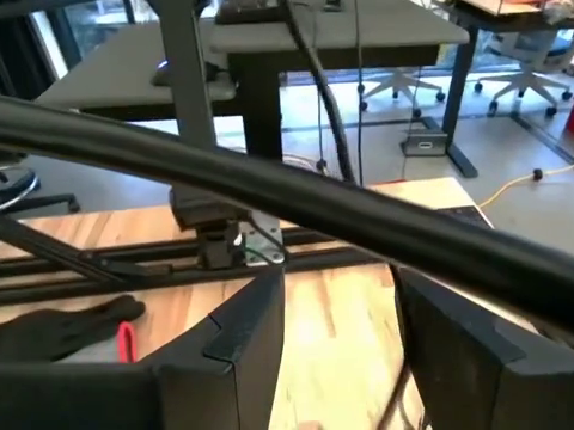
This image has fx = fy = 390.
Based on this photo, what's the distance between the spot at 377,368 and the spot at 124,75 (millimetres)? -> 726
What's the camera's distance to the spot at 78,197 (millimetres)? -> 2082
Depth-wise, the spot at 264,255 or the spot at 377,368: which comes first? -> spot at 377,368
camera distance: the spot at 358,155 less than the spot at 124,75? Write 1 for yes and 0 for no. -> 0
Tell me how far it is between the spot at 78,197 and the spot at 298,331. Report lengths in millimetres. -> 1988
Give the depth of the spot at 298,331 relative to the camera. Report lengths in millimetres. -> 451
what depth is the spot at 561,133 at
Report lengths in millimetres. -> 2401
